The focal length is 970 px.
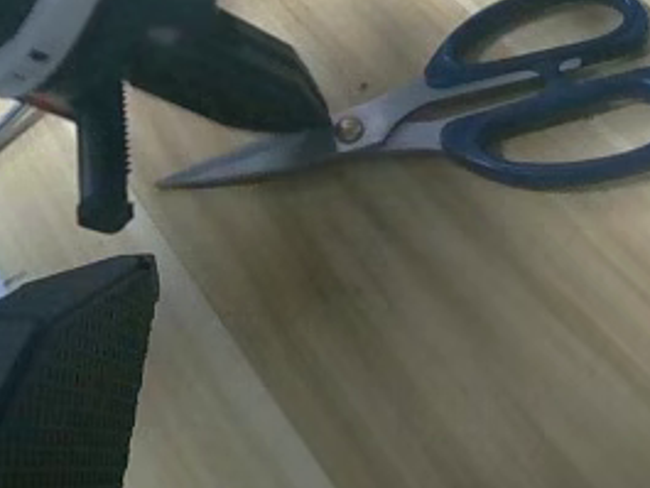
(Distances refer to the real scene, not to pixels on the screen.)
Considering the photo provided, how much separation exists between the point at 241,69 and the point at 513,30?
0.11 m

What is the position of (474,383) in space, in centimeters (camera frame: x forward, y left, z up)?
(28.1, -4.4, -4.0)

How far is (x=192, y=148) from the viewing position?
340 millimetres

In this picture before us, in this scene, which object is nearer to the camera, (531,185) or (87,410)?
(87,410)

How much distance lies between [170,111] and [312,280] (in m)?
0.09

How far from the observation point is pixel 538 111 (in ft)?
1.02

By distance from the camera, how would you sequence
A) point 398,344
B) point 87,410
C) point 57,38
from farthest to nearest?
point 398,344 > point 57,38 > point 87,410

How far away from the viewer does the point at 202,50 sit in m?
0.26

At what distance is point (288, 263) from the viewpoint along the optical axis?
0.31 m

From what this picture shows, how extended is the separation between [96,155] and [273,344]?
79 mm

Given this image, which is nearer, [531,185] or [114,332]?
[114,332]

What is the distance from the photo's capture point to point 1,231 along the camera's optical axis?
0.34m

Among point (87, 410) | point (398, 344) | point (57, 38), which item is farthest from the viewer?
point (398, 344)

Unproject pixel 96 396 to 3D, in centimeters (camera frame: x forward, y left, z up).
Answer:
(8.8, 2.0, -1.3)

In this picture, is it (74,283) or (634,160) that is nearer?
(74,283)

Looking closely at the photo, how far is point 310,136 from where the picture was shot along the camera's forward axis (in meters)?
0.33

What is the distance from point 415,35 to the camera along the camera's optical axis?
342 millimetres

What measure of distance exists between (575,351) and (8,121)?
222mm

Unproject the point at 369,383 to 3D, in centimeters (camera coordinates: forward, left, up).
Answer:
(28.8, -1.3, -4.1)

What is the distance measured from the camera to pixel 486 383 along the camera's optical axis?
0.28m

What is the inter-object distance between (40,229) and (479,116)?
15.6 cm

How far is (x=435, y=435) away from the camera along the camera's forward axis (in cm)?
27.7

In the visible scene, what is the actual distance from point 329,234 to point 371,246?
0.01m
